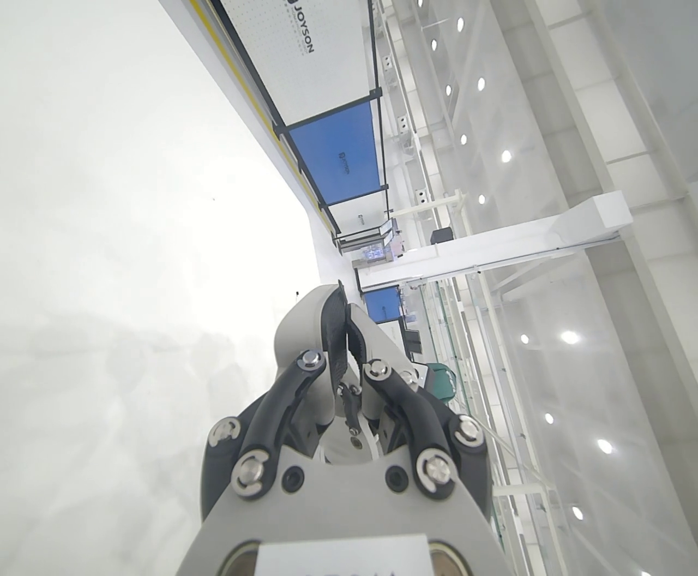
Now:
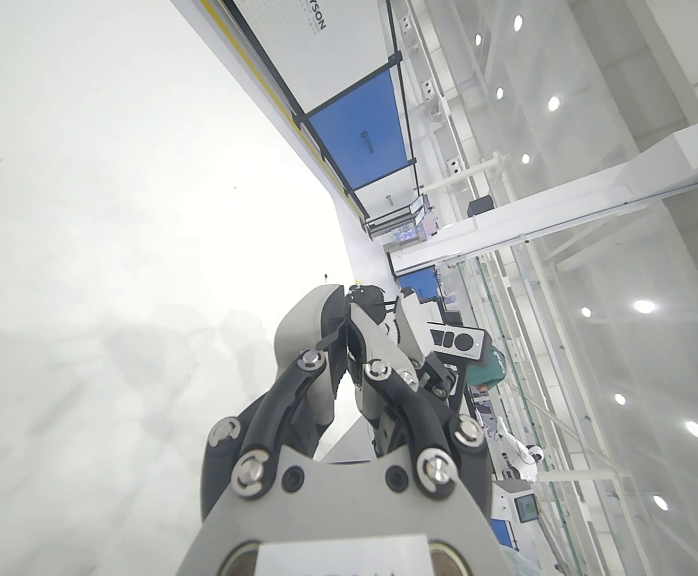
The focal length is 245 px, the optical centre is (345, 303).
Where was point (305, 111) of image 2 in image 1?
[286, 123]
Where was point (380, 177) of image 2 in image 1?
[354, 197]
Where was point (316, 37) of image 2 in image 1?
[303, 58]
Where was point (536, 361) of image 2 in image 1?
[482, 381]
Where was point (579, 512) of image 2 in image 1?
[513, 525]
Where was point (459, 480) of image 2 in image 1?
on the gripper
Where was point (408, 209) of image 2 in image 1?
[377, 230]
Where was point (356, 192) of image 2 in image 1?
[330, 207]
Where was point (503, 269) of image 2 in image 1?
[458, 294]
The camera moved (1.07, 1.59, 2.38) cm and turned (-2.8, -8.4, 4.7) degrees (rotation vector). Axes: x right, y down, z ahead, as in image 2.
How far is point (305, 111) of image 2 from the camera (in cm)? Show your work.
In image 1: (286, 123)
Lens distortion: small
Corrected for the turn = (286, 123) rotated by (2.8, 8.4, -4.7) degrees = (306, 114)
Parallax in y = 114 - 111 = 3 px, too small to triangulate
Estimated depth ≈ 220.3 cm
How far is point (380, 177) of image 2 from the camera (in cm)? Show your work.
In image 1: (354, 197)
Lens distortion: small
Corrected for the turn = (354, 197) rotated by (2.8, 8.4, -4.7) degrees = (381, 179)
Parallax in y = 179 - 177 = 2 px, too small to triangulate
Estimated depth ≈ 302.1 cm
